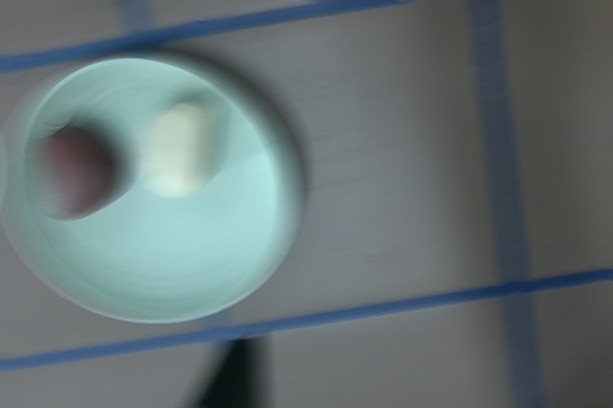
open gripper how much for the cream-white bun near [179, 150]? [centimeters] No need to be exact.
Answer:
5 centimetres
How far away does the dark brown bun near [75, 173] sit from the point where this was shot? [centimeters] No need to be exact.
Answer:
41 centimetres
